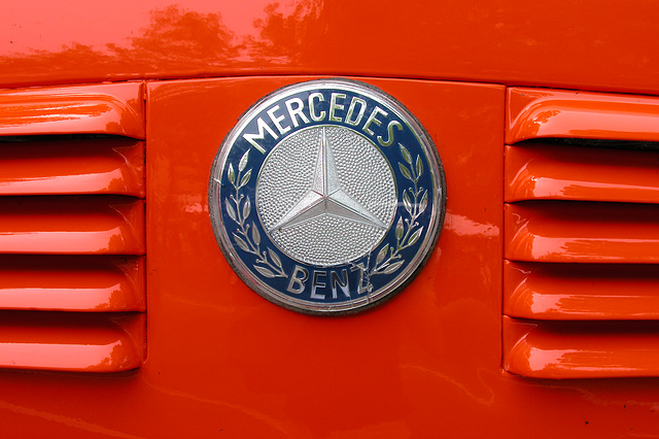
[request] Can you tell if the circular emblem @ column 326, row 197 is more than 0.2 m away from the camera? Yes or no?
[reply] Yes
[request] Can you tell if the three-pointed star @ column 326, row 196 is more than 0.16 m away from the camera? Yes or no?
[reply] Yes
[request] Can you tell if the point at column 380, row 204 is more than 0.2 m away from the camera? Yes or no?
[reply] Yes
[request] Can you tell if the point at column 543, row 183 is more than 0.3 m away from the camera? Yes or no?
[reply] Yes
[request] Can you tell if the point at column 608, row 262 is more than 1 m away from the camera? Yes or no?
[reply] No
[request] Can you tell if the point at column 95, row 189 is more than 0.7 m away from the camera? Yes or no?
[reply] No
